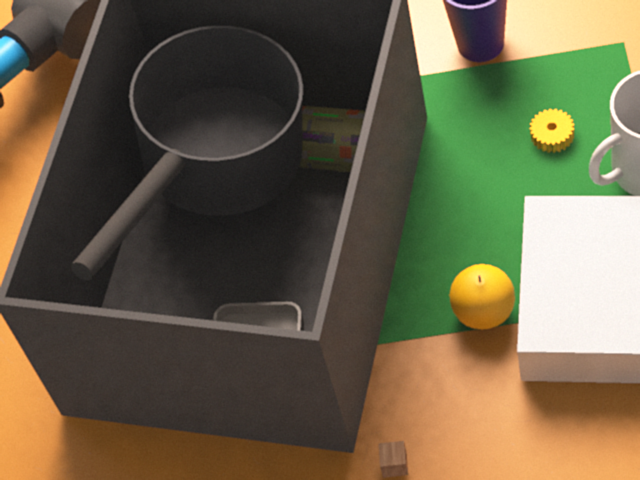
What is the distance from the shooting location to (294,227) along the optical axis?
5.998 feet

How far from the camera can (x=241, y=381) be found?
159.8 cm

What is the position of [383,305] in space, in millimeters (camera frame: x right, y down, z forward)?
(63, 65, 1751)

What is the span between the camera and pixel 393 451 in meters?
1.65

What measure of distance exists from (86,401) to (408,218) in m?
0.38

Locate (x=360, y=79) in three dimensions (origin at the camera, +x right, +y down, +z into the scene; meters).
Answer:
(0.042, -0.168, 1.837)

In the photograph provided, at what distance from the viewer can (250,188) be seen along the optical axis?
172.8 centimetres

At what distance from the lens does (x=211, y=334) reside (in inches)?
60.28

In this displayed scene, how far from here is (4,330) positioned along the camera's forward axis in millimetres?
1818

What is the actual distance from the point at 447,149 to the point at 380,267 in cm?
19.9

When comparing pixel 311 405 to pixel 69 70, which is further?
pixel 69 70

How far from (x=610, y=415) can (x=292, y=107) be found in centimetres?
44.9

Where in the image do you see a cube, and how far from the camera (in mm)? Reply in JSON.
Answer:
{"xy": [393, 459], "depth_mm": 1645}

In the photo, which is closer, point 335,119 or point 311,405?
point 311,405

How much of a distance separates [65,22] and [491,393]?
0.62 metres

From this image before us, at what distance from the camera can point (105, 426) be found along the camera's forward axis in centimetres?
173.9

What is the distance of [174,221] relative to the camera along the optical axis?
1856mm

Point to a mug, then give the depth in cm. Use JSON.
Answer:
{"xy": [622, 138], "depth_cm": 172.4}

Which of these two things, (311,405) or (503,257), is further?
(503,257)
